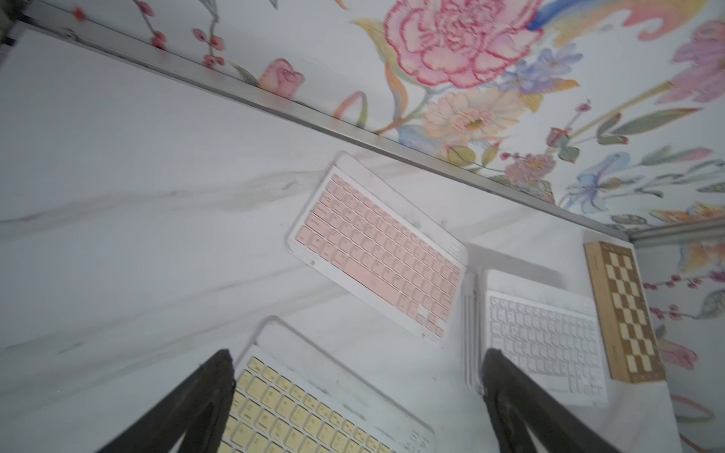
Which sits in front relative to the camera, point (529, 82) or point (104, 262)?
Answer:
Point (104, 262).
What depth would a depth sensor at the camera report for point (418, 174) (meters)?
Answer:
0.397 m.
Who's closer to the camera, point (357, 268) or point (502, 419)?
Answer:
Point (502, 419).
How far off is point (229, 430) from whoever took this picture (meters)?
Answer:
0.230 m.
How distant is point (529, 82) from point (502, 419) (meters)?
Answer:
0.357 m.
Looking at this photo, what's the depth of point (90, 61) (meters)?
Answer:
0.257 m.
